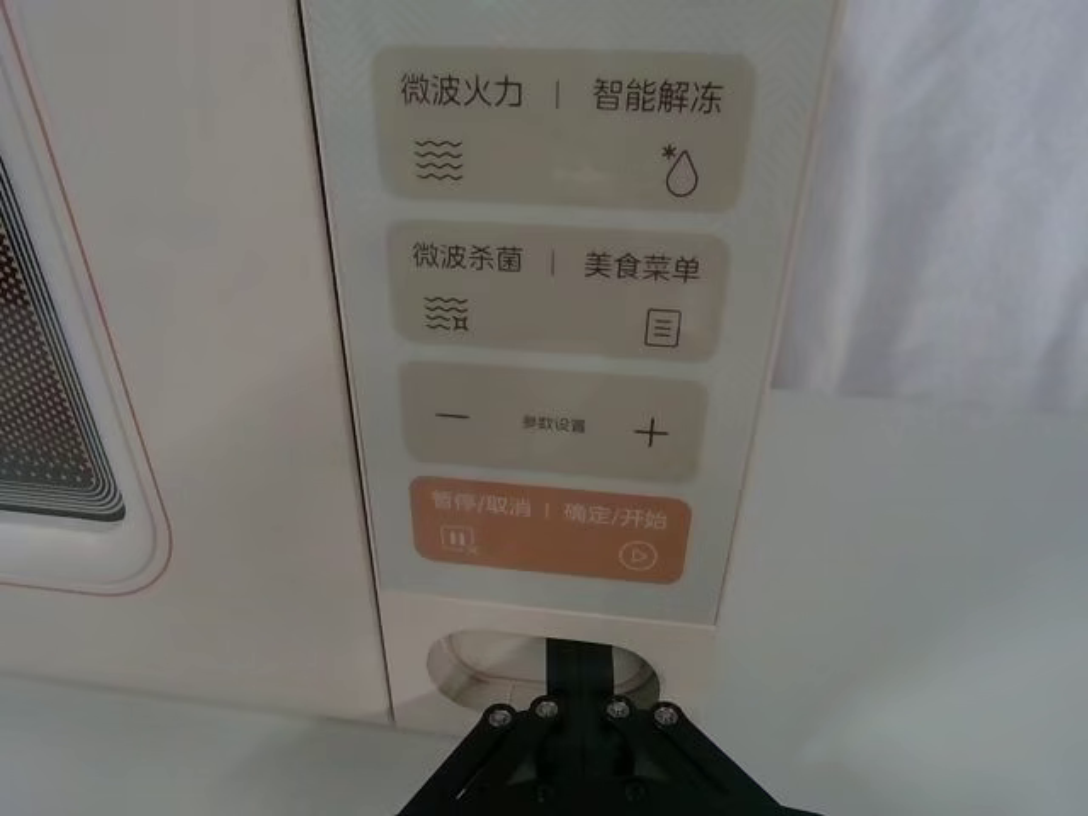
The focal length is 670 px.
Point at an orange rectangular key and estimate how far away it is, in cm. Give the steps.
Location: (548, 527)
Edge pixels: (412, 518), (687, 543)
Apparent size = √((687 − 412)² + (543 − 518)²) = 276 px
Physical size ≈ 5.9 cm
Distance = focal length × physical size ÷ apparent size = 670 × 5.9 ÷ 276 = 14.3 cm
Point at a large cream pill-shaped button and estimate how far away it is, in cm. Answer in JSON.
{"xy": [487, 662], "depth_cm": 17.1}
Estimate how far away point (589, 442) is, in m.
0.131
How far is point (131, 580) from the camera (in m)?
0.171
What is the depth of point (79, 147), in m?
0.118
